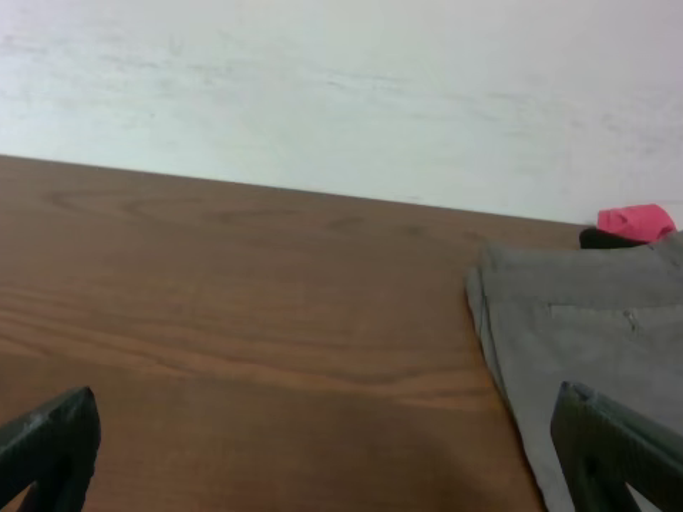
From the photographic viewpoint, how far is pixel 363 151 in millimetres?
572

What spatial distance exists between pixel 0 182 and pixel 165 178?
187mm

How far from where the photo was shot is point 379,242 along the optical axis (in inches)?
20.19

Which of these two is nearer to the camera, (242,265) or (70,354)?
(70,354)

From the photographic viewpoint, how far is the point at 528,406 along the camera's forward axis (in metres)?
0.324

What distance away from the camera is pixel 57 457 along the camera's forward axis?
80 mm

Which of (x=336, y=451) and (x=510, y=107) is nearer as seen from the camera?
(x=336, y=451)

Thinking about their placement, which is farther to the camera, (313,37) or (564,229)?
(564,229)

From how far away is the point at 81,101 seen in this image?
0.554 metres

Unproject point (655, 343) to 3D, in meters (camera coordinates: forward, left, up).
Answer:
(0.362, -0.241, -0.067)

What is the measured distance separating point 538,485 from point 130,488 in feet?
0.765

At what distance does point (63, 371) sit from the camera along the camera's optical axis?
0.304 metres

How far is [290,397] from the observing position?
0.313 m

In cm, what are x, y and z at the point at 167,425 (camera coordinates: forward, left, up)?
(28.0, 10.8, -10.5)

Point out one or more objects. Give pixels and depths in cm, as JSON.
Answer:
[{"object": "shorts", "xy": [650, 353], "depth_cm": 35.5}]

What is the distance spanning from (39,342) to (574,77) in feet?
1.902

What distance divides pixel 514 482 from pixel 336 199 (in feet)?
1.280

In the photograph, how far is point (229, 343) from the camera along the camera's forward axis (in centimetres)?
34.8
